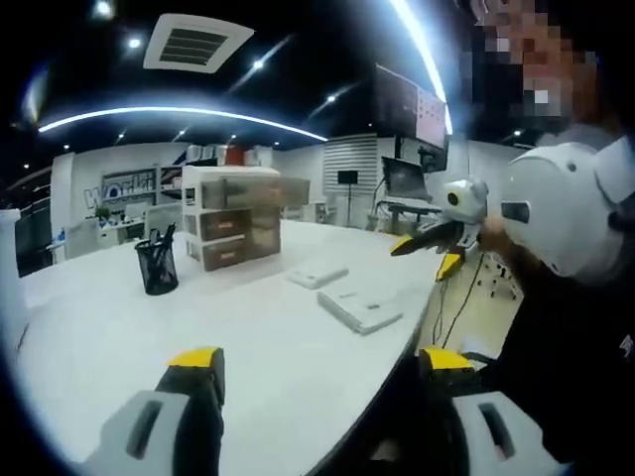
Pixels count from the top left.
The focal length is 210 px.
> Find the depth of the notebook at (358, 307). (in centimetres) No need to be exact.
about 30 cm
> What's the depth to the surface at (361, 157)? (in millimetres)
about 4866 mm
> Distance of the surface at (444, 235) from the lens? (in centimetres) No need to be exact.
about 32 cm
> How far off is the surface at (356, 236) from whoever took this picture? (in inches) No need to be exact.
about 34 in
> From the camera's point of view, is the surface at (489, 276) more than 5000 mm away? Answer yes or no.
no
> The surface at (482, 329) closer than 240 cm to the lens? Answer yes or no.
yes
